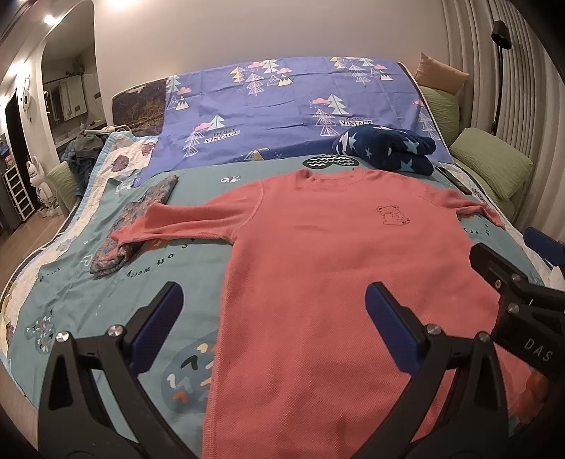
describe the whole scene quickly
A coral long-sleeved shirt is spread out on a bed with a teal bedspread, with black gripper fingers in the foreground. Behind it are a purple fabric printed with trees, a folded navy cloth with stars and some green cushions. Grey curtains hang on the right, and a doorway is visible on the left.
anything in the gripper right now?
No, it looks empty
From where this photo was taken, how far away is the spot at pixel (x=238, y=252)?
26.8 cm
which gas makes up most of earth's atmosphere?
Nitrogen
